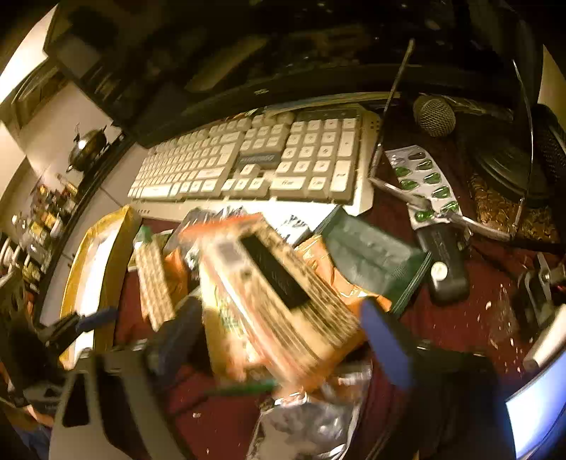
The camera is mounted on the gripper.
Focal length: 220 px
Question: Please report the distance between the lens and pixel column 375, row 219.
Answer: 163 mm

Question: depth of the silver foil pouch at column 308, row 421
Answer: 102 mm

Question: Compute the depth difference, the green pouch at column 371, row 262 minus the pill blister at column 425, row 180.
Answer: -24 mm

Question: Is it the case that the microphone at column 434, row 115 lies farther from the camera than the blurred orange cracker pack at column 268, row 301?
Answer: yes

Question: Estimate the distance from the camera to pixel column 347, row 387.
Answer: 107 mm

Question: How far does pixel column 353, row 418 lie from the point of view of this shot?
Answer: 95 mm

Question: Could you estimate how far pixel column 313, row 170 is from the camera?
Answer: 185 mm

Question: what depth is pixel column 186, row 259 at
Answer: 191 mm

